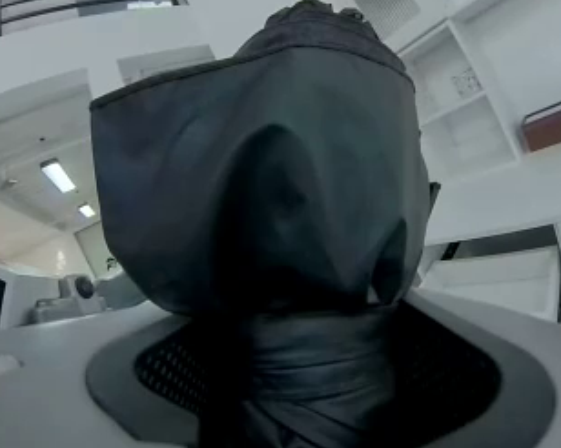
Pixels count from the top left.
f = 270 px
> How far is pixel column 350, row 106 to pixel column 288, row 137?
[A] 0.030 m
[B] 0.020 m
B
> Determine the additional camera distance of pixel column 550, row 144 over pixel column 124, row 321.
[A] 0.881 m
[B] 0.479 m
B
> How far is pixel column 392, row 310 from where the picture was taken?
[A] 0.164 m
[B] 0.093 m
B
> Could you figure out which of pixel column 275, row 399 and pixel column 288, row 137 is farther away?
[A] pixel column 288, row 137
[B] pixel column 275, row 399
B
